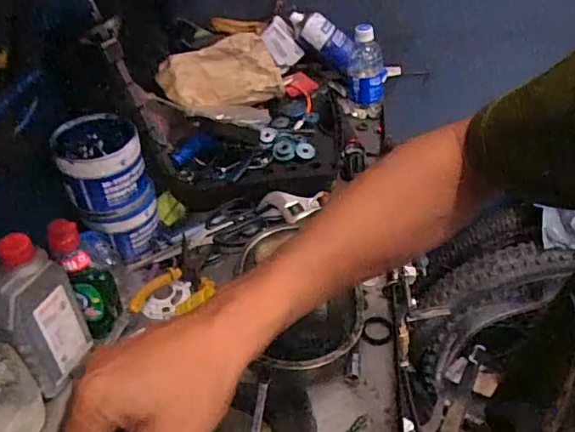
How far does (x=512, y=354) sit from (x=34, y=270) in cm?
116.5

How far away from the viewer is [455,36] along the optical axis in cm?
101.1

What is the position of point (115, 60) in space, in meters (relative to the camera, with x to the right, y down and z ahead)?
(-0.212, -0.192, 0.644)

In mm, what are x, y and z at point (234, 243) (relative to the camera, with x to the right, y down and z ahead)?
(-74, 39, 729)

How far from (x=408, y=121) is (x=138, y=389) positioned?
3.457 feet

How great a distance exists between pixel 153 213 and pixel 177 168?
11.8 centimetres

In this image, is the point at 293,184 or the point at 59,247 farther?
the point at 293,184

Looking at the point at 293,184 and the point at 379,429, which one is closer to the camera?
the point at 379,429

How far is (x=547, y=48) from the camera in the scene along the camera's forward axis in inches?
43.75

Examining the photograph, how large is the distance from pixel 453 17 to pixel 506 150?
0.692 meters

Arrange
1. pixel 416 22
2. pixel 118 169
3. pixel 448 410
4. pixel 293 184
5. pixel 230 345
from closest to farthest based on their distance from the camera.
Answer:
pixel 230 345, pixel 118 169, pixel 293 184, pixel 416 22, pixel 448 410

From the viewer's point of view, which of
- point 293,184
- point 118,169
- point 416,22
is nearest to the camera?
point 118,169

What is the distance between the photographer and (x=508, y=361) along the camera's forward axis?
51.02 inches

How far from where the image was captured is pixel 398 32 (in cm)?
95.0

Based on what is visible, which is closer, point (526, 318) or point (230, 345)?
point (230, 345)

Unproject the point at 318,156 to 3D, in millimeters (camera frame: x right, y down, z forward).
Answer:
(48, -92, 796)

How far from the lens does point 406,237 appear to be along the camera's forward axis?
368 mm

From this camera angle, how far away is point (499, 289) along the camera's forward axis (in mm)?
1145

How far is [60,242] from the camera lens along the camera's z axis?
55.0 centimetres

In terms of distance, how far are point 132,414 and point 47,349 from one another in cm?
31.3

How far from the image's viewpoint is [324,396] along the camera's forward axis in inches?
21.86

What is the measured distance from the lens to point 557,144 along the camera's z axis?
35.5cm

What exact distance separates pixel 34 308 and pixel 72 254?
75mm
